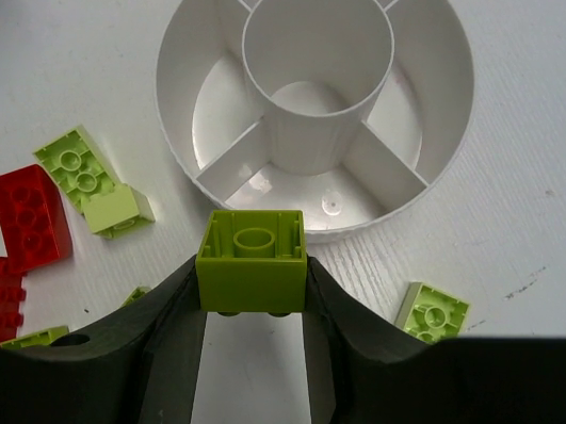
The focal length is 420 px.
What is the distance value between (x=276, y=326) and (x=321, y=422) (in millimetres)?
181

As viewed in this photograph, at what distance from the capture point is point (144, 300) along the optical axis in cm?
9.9

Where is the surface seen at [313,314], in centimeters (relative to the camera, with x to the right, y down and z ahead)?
(0.8, 2.6, 10.6)

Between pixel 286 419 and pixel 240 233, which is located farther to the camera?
pixel 286 419

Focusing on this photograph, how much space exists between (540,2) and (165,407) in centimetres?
35.5

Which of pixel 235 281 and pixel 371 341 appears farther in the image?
pixel 235 281

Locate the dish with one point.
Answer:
(429, 75)

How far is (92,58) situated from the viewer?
0.296 meters

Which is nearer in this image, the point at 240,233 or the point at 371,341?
the point at 371,341

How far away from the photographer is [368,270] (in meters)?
0.272

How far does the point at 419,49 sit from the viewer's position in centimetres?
22.9

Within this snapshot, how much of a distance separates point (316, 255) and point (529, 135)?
0.167 metres

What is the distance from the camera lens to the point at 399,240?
0.275 m

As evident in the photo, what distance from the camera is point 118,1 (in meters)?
0.303

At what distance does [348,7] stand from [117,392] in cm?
17.4

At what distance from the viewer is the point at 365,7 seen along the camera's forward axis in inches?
6.90

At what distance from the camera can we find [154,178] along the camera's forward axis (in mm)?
281

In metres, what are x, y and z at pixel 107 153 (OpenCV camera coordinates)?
(-0.121, -0.040, 0.284)
